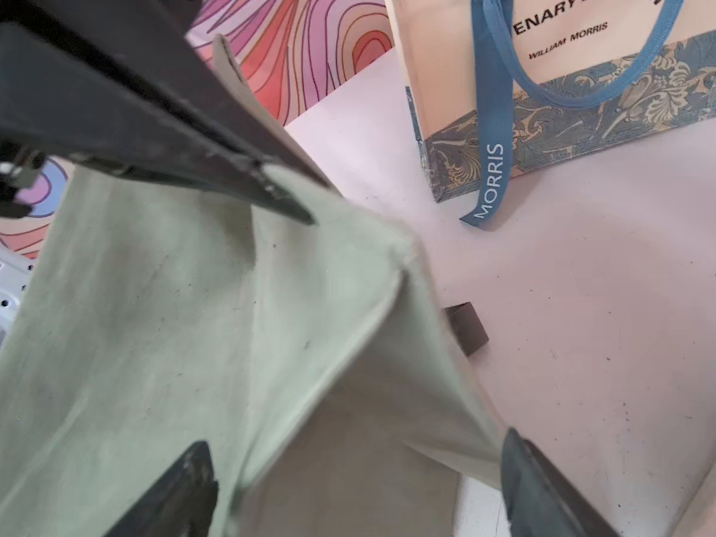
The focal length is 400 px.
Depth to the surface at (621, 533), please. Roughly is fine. 31 centimeters.
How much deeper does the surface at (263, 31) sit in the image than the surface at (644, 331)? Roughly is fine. 29 centimeters.
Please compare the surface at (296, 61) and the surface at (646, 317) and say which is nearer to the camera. The surface at (646, 317).
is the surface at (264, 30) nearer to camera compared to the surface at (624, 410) No.
